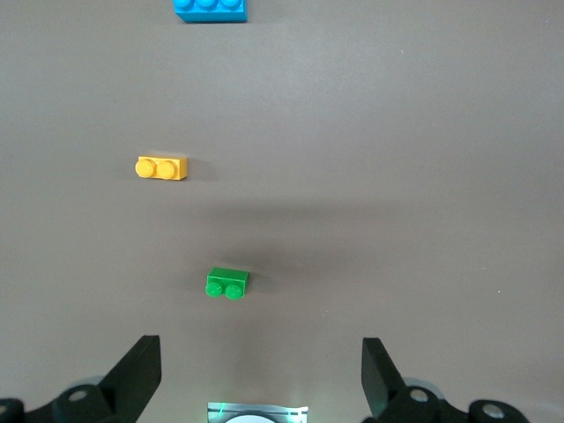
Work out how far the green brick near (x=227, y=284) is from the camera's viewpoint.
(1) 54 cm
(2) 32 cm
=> 1
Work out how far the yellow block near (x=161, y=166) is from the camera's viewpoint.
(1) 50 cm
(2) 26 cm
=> 1
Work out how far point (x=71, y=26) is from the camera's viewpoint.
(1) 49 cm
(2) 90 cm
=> 1
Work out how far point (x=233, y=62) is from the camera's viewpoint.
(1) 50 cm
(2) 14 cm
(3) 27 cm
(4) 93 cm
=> 1
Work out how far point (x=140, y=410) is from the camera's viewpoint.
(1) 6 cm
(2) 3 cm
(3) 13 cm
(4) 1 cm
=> 3
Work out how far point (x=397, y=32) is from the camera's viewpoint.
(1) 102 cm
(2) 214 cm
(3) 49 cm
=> 3
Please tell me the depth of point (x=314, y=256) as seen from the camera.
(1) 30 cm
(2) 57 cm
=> 2
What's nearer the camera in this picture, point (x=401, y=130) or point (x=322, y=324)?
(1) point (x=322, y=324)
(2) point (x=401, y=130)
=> 2
